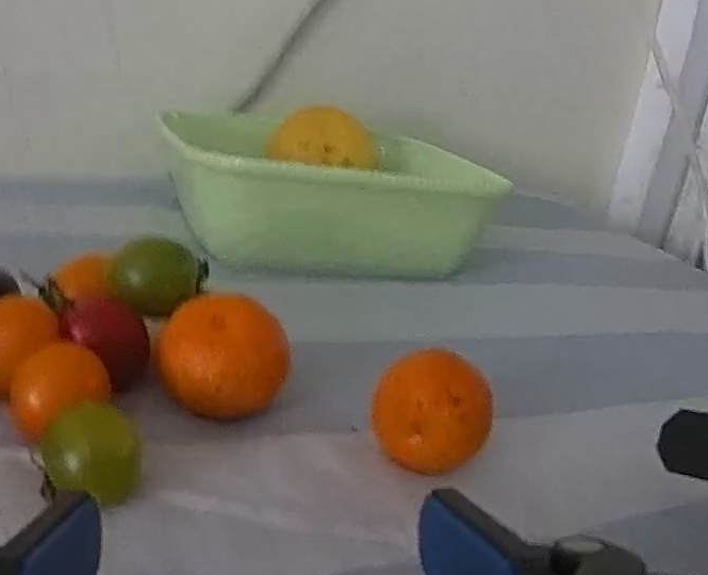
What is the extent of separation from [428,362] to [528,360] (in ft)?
0.362

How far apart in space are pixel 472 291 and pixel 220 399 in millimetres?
197

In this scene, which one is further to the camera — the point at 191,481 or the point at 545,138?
the point at 545,138

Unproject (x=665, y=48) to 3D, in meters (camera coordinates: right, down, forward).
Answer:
(0.290, -0.219, 0.669)

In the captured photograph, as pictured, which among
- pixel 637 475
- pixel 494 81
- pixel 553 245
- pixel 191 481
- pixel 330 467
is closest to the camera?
pixel 191 481

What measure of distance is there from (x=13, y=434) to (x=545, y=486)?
0.168 meters

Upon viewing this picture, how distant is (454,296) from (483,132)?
28.3cm

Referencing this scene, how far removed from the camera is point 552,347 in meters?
0.353

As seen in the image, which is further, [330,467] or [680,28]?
[680,28]

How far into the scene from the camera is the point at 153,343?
0.263 m

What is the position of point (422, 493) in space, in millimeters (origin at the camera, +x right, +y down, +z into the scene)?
(21, 62, 234)

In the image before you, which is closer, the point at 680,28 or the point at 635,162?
the point at 680,28

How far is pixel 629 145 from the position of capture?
2.351 ft

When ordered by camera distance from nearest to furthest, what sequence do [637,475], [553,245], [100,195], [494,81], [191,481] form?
[191,481] < [637,475] < [100,195] < [553,245] < [494,81]

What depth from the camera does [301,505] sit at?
0.712 feet

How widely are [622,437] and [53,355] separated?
8.14 inches

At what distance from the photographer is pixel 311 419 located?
25.9 cm

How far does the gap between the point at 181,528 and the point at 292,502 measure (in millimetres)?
34

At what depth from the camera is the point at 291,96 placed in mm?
547

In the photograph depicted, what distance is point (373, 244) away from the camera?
1.259 ft

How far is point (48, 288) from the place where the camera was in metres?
0.261

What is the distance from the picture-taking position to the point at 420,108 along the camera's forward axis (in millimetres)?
599

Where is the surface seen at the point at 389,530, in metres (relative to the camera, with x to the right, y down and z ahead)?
(0.011, 0.067, 0.214)
